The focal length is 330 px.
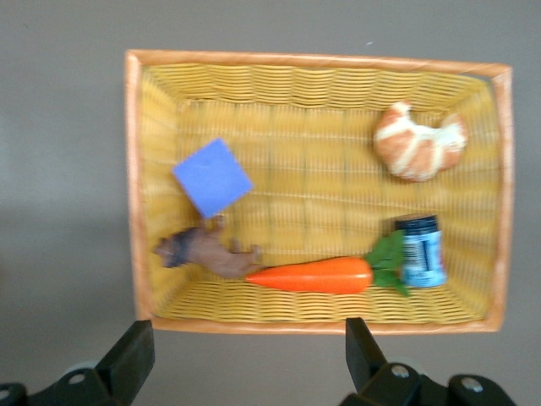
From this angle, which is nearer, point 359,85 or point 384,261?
point 359,85

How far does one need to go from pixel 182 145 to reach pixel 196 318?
0.646 ft

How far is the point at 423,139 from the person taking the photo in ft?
1.164

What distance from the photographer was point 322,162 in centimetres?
39.9

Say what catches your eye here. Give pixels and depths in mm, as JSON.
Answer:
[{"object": "yellow basket", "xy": [317, 63], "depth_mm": 326}]

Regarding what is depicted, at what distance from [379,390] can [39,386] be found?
48.3 centimetres

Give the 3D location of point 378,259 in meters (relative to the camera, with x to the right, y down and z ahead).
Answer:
(0.125, 0.065, 0.385)

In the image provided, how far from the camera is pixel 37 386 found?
1.336 ft

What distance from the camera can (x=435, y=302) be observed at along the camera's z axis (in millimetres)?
385

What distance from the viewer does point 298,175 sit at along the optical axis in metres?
0.399

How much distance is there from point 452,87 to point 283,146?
19.6 centimetres

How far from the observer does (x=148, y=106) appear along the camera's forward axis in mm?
335

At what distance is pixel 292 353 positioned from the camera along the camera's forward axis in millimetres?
412

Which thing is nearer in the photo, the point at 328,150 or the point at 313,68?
the point at 313,68

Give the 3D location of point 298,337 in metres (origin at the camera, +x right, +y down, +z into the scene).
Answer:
(0.033, 0.168, 0.412)

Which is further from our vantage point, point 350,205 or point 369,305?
point 350,205

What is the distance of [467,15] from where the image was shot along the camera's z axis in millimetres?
395

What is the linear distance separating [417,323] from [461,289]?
0.079m
